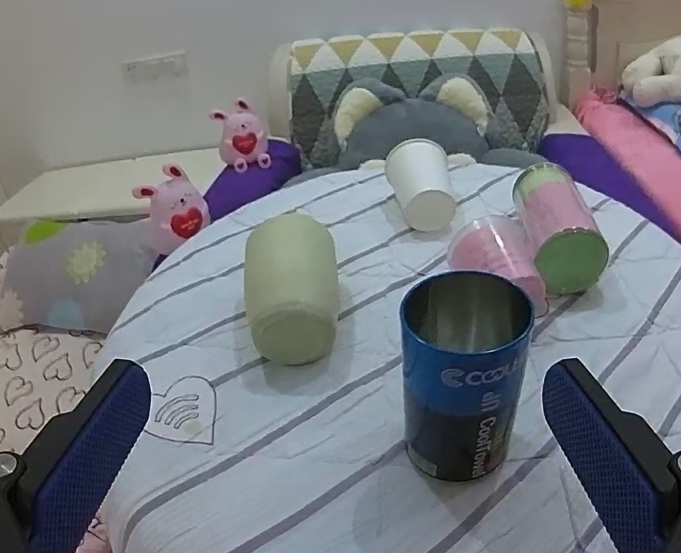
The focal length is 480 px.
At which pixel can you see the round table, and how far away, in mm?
[276,492], 262 mm

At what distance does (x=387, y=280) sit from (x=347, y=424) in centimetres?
15.7

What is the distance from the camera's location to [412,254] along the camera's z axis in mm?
449

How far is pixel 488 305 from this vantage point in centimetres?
24.3

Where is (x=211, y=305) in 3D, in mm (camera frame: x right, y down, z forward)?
(-115, 28, 417)

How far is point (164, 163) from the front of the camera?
1454 millimetres

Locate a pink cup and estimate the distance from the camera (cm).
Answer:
(496, 253), 33.9 cm

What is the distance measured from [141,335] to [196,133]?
1.217 meters

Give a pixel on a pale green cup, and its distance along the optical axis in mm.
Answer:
(289, 288), 329 mm

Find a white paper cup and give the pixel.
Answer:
(421, 181)

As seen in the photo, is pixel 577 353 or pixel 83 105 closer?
pixel 577 353

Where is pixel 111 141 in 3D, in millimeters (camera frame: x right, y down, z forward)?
(-817, -464, 1508)

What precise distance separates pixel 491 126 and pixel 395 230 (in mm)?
682

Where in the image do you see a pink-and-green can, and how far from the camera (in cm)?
(562, 228), 34.3 cm

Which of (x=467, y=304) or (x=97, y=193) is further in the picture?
(x=97, y=193)

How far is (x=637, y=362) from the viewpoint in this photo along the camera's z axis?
0.965ft

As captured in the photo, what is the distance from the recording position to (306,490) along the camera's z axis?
261 millimetres

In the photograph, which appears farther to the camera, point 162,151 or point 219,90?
point 162,151

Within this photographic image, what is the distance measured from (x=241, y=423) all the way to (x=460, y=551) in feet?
0.536

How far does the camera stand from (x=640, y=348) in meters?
0.303

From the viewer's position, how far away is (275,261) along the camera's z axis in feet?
1.145

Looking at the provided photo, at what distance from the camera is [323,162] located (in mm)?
1144

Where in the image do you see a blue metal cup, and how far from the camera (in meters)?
(464, 382), 0.205 meters
